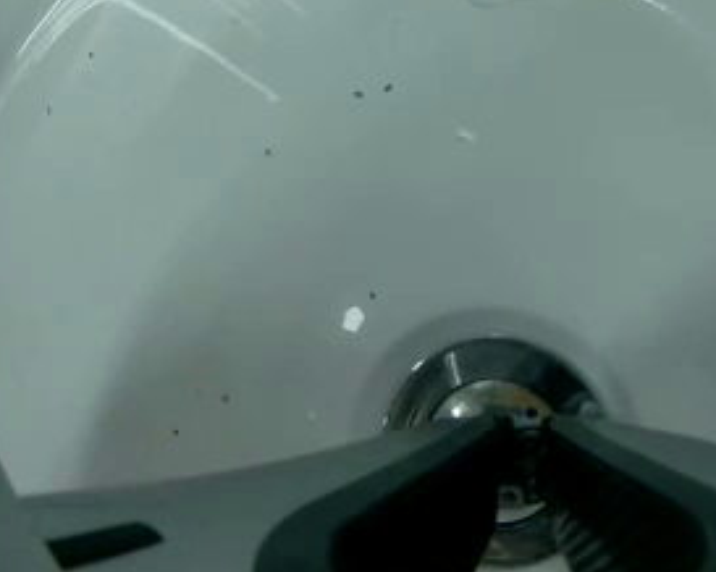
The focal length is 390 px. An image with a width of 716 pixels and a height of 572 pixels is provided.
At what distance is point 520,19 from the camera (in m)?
0.112

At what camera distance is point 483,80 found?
0.400ft

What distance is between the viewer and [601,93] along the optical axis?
100 mm

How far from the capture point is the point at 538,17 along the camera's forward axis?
10.9 cm

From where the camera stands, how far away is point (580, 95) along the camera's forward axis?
0.104m

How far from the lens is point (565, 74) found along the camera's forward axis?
4.15 inches
